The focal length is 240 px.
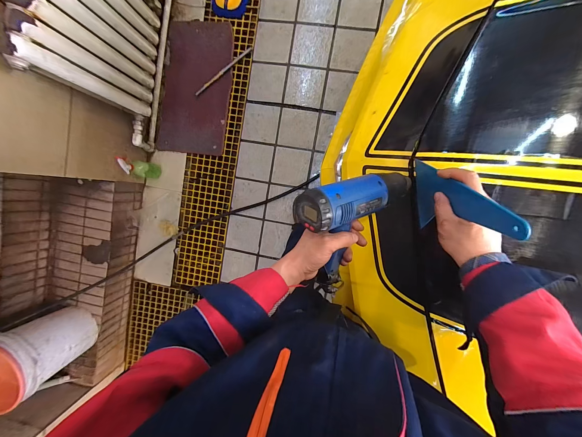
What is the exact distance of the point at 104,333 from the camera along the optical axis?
1.526 m

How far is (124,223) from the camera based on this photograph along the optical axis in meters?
1.438

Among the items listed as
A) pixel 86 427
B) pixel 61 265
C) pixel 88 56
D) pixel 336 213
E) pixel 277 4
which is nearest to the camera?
pixel 86 427

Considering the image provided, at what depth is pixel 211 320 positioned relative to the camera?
1.155 feet

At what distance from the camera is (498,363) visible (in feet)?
0.986

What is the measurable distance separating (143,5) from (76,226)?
1.184m

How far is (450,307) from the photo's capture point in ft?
1.600

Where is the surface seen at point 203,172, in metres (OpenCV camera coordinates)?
(-0.524, -0.274, 1.462)

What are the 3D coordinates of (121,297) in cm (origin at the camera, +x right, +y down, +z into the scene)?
(-110.0, 51.4, 159.0)

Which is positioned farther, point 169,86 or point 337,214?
point 169,86

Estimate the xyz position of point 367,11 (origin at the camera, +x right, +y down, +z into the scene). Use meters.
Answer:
(0.402, -1.089, 1.285)

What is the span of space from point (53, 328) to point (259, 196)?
125.1 cm

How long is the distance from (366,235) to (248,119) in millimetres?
1096

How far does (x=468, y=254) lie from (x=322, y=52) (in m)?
1.368

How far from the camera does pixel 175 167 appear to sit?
1.487m

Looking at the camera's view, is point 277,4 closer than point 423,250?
No

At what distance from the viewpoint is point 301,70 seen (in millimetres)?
1344

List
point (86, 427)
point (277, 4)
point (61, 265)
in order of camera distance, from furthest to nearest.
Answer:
point (61, 265)
point (277, 4)
point (86, 427)

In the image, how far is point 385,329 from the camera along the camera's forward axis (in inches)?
23.65

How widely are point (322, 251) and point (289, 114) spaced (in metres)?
1.165

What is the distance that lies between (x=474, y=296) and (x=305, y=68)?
4.528 feet

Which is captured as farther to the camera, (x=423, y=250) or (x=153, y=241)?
(x=153, y=241)

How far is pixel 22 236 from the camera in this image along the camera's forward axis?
1329mm
